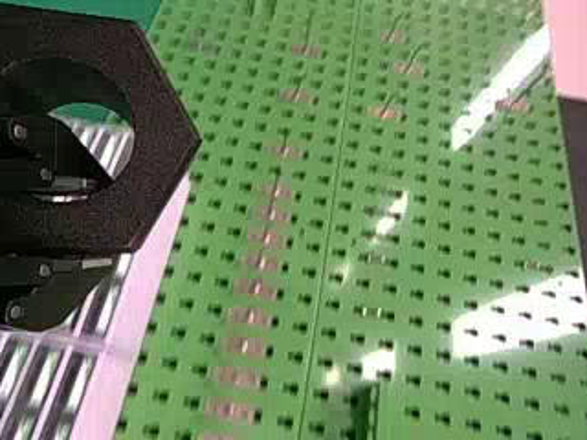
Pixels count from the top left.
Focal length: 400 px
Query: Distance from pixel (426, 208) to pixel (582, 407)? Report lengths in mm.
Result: 419
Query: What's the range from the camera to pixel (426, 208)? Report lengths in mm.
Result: 806
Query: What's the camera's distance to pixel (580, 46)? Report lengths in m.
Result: 1.913
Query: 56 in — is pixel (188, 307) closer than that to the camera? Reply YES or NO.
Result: YES.
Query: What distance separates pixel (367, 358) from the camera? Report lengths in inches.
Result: 26.2
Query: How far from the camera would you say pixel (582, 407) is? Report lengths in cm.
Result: 67.2
